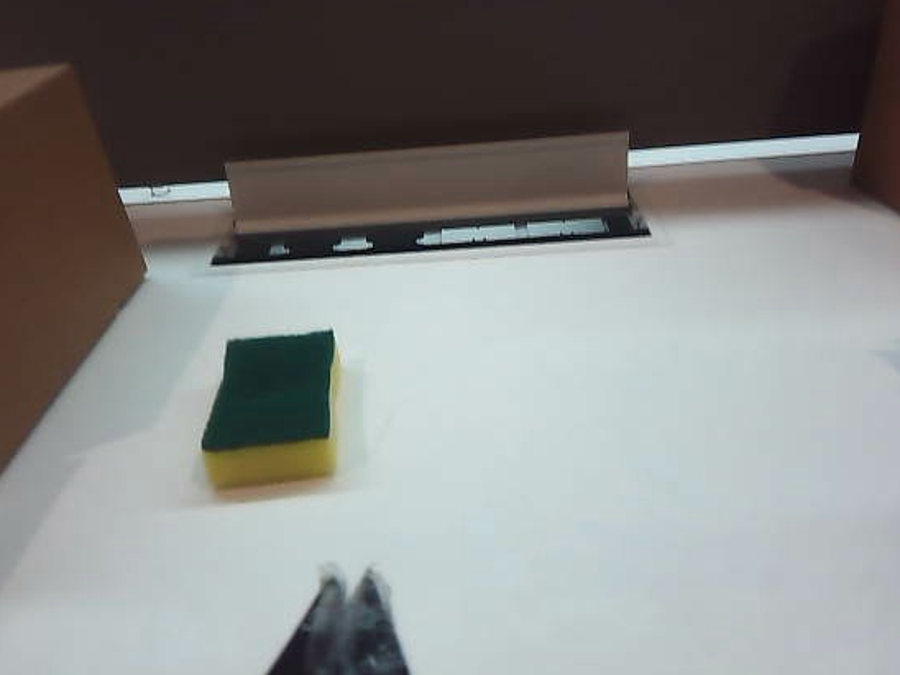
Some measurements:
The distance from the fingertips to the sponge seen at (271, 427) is 32.6 centimetres.
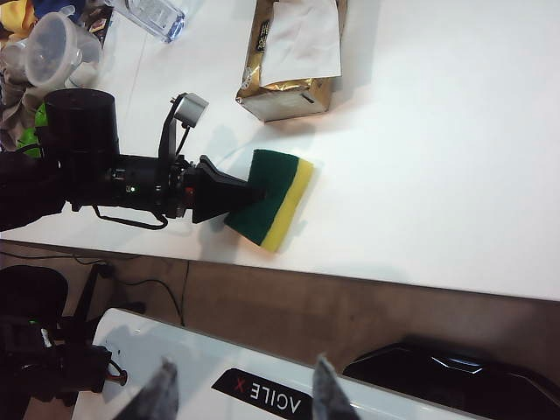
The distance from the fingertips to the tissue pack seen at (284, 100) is 36.8 centimetres.
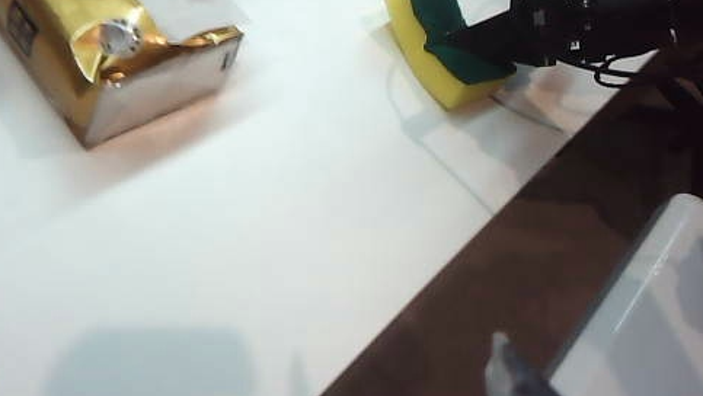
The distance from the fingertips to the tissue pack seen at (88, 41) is 27.5 centimetres.
